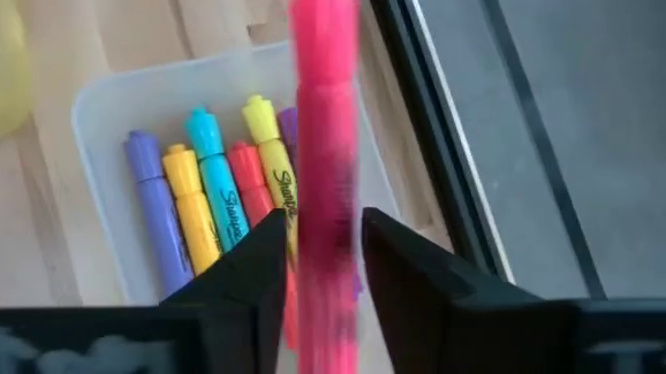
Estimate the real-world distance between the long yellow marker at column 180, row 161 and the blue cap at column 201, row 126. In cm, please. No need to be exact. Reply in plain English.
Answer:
The distance from the long yellow marker at column 180, row 161 to the blue cap at column 201, row 126 is 2 cm.
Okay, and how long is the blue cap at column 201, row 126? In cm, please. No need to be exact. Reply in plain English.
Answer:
The overall length of the blue cap at column 201, row 126 works out to 3 cm.
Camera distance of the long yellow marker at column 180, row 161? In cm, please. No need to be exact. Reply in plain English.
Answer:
The long yellow marker at column 180, row 161 is at a depth of 21 cm.
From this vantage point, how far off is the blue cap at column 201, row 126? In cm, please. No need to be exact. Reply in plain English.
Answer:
The depth of the blue cap at column 201, row 126 is 21 cm.
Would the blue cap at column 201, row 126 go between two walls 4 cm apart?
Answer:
Yes.
